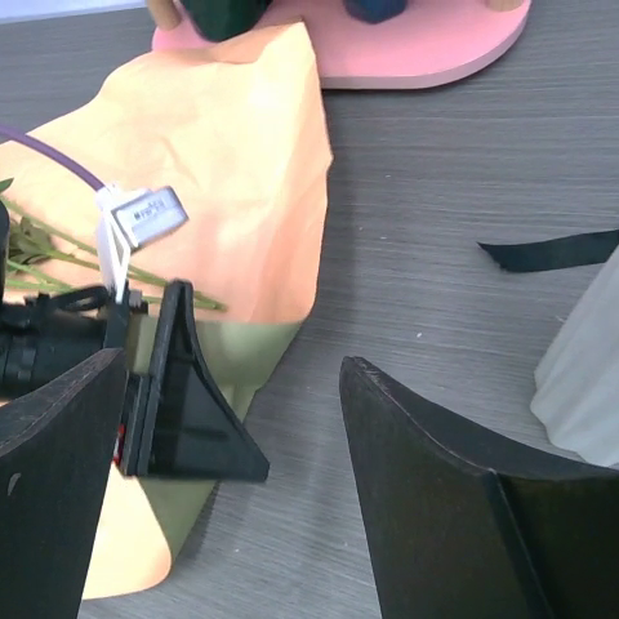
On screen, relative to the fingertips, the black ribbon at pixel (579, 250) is higher.
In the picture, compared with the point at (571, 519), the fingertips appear higher.
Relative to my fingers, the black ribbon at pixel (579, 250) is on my right.
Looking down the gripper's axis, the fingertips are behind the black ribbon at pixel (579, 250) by 18cm.
